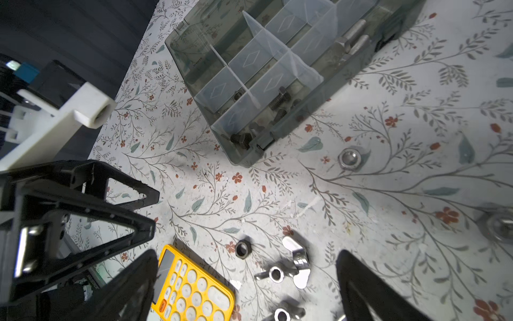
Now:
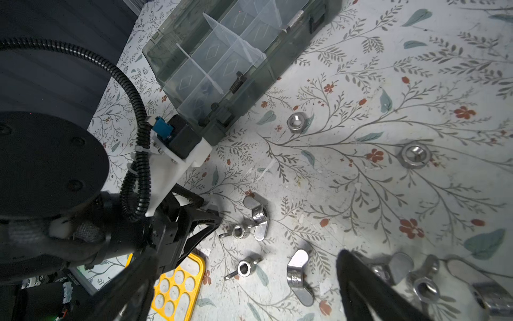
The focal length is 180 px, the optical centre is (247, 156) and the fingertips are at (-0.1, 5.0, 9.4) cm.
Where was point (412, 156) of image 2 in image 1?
[498, 226]
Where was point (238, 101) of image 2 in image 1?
[283, 125]
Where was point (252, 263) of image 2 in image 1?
[294, 315]
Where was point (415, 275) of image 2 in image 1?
out of view
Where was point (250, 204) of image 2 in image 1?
[291, 246]
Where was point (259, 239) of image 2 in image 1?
[300, 287]
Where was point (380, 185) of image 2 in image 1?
[452, 252]
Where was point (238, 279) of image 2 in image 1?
out of view
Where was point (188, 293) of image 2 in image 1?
out of view
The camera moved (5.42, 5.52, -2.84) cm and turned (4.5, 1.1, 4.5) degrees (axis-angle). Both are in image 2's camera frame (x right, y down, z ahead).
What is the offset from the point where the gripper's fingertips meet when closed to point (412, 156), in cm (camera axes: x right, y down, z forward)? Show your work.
In image 1: (498, 226)
Lens distortion: small
Corrected for the turn = (498, 226) rotated by (-4.5, -1.1, -4.5) degrees = (500, 220)
Disparity in x = 500 - 412 = 88 px
Pixels from centre = 500 - 247 = 253 px
Depth = (focal length × move right - pixels from centre × move ahead) / disparity = (180 × 5.42 - 253 × (-2.84)) / 88 = (975.6 - (-718.52)) / 88 = 1694.12 / 88 = 19.3 cm
Right of the camera = (x - centre x) × depth / focal length = (412 - 247) × 19.3 / 180 = 17.7 cm
Down from the camera = (y - centre y) × depth / focal length = (156 - 156) × 19.3 / 180 = 0.0 cm
From the fingertips = (right, down, depth) - fingertips = (17.7, 0.0, 19.3) - (-0.1, 5.0, 9.4) = (17.8, -5.0, 9.9) cm
Between the fingers? no
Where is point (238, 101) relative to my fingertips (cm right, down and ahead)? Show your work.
In image 1: (283, 125)
Lens distortion: small
Corrected for the turn = (283, 125) rotated by (-4.5, -1.1, -4.5) degrees = (277, 137)
Disparity in x = 277 - 238 = 39 px
Pixels from centre = 277 - 247 = 30 px
Depth = (focal length × move right - pixels from centre × move ahead) / disparity = (180 × 5.42 - 30 × (-2.84)) / 39 = (975.6 - (-85.2)) / 39 = 1060.8 / 39 = 27.2 cm
Right of the camera ≈ -1.3 cm
Down from the camera ≈ -7.7 cm
From the fingertips = (right, down, depth) - fingertips = (-1.3, -7.7, 27.2) - (-0.1, 5.0, 9.4) = (-1.2, -12.7, 17.8) cm
Between the fingers? no
